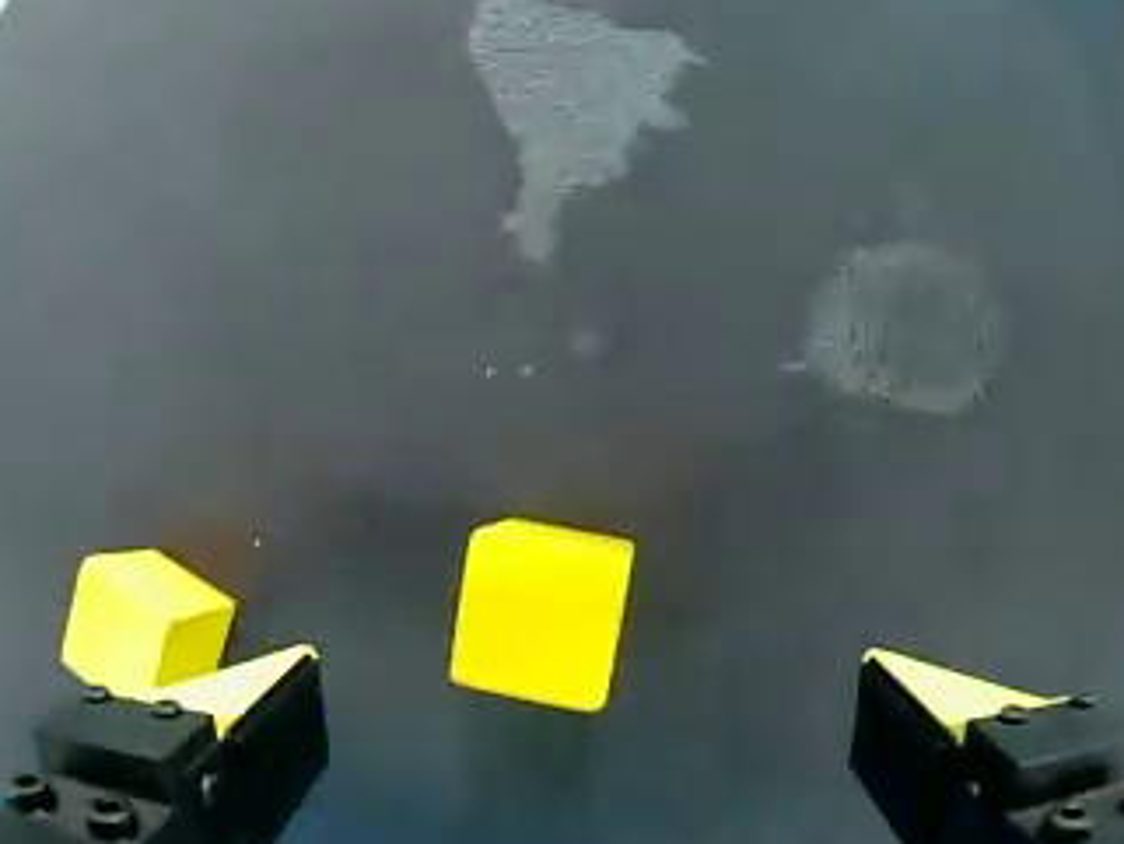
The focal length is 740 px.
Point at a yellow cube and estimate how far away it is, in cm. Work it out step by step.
Location: (540, 586)
Endpoints: (458, 599), (617, 626)
Size in pixels = √((617 − 458)² + (626 − 599)²) = 161 px
Physical size ≈ 3.0 cm
Distance from the camera = focal length × physical size / size in pixels = 740 × 3.0 / 161 = 13.8 cm
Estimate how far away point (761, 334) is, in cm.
16.0
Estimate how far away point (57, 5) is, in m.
0.196
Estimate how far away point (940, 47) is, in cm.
16.4
